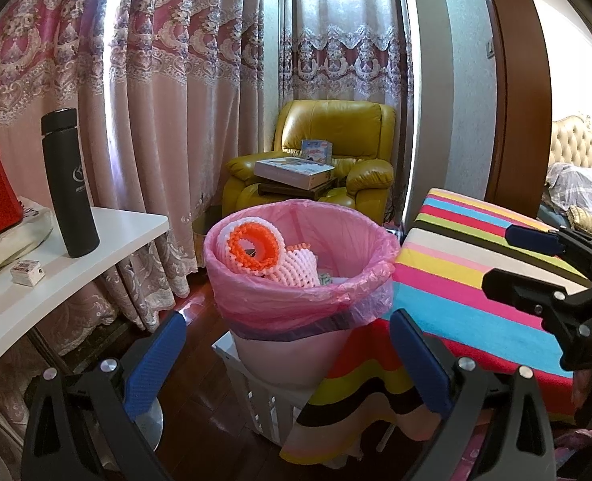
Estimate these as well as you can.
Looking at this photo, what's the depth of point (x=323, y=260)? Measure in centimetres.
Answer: Approximately 42.6 centimetres.
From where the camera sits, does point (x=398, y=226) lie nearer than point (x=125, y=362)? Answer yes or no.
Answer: No.
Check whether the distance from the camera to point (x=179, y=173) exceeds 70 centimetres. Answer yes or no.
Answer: Yes.
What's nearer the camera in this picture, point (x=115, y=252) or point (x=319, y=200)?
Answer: It looks like point (x=115, y=252) is nearer.
